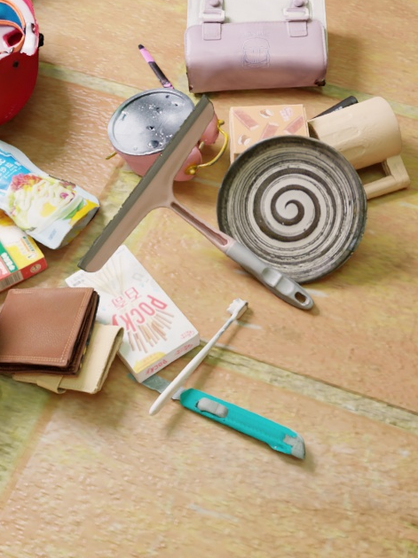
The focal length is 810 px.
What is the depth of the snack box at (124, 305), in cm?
93.7
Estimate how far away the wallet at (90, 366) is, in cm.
89.5
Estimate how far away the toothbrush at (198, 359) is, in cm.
90.7
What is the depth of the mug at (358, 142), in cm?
104.6
